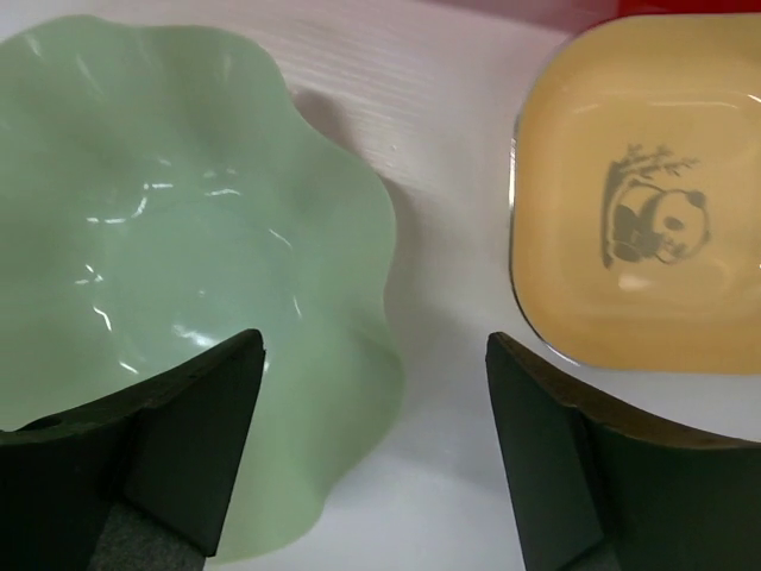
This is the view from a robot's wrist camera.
**Question:** To withdraw sideways from the panda, should the gripper move to the left or to the right?
**Answer:** left

**Question:** Which direction, right or left, gets the panda over to the green plate at (178, 213)?
**Answer:** left

**Question:** Which horizontal direction, as seen in the wrist camera image, should the yellow plate at (635, 262) be moved so it's aligned with the gripper?
**Answer:** left

